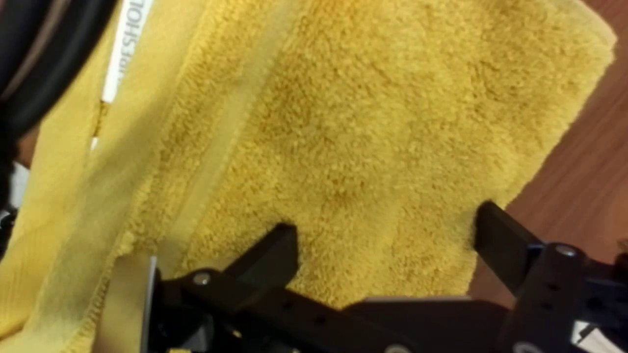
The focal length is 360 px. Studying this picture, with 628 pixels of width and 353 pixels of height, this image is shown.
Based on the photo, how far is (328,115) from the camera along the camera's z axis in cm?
12.5

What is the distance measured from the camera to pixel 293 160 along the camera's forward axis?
129 mm

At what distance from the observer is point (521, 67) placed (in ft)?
0.439
